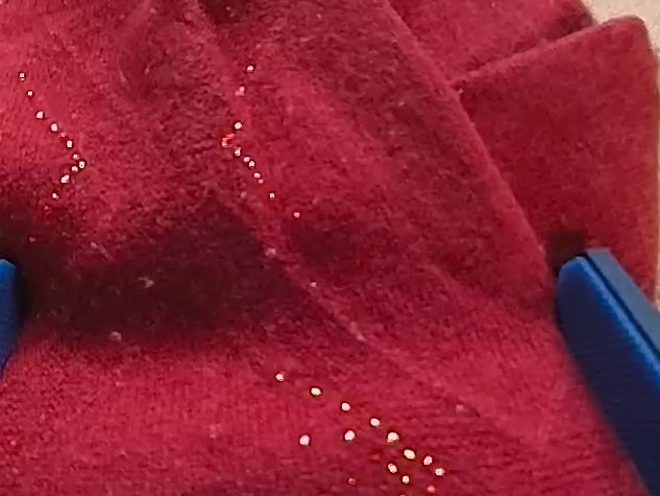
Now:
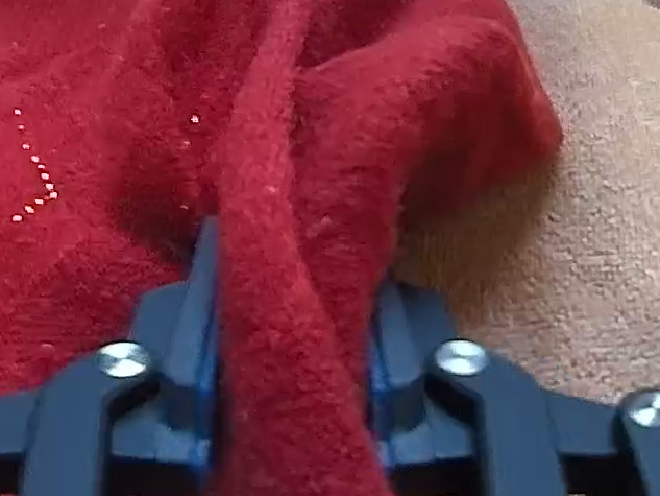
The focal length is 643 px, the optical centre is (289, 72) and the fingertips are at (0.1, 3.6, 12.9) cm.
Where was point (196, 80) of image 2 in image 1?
[247, 32]
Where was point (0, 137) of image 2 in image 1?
[9, 103]
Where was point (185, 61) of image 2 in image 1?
[230, 12]
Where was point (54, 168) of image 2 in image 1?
[79, 134]
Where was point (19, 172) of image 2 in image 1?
[39, 141]
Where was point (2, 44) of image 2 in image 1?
out of view
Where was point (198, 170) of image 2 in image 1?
[260, 118]
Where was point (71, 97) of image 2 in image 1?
[82, 58]
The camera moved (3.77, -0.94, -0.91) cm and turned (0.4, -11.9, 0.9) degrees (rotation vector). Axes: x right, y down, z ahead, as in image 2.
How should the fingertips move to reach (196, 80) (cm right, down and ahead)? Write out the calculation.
Same point in image 1: (247, 32)
Lens distortion: small
Without the rotation = (247, 32) rotated by (-0.4, 11.9, -0.9) degrees = (381, 36)
Shift in x = 381 - 196 = 185 px
Pixels from centre = 381 - 289 = 92 px
Depth = (focal length × move right - pixels from centre × move ahead) / shift = (643 × 3.77 - 92 × (-0.91)) / 185 = (2424.11 - (-83.72)) / 185 = 2507.83 / 185 = 13.6 cm
Right of the camera = (x - centre x) × depth / focal length = (196 - 289) × 13.6 / 643 = -2.0 cm
Down from the camera = (y - centre y) × depth / focal length = (80 - 72) × 13.6 / 643 = 0.2 cm
From the fingertips = (right, down, depth) - fingertips = (-2.0, 0.2, 13.6) - (0.1, 3.6, 12.9) = (-2.1, -3.4, 0.7) cm
Between the fingers? no
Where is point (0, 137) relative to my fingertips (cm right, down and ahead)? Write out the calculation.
Same point in image 1: (9, 103)
Lens distortion: large, but it mostly cancels out here
Without the rotation = (9, 103) rotated by (-0.4, 11.9, -0.9) degrees = (157, 108)
Shift in x = 157 - 0 = 157 px
Pixels from centre = 157 - 289 = -132 px
Depth = (focal length × move right - pixels from centre × move ahead) / shift = (643 × 3.77 - (-132) × (-0.91)) / 157 = (2424.11 - 120.12) / 157 = 2303.99 / 157 = 14.7 cm
Right of the camera ≈ -7.1 cm
Down from the camera ≈ 1.6 cm
From the fingertips = (right, down, depth) - fingertips = (-7.1, 1.6, 14.7) - (0.1, 3.6, 12.9) = (-7.2, -2.0, 1.8) cm
Between the fingers? no
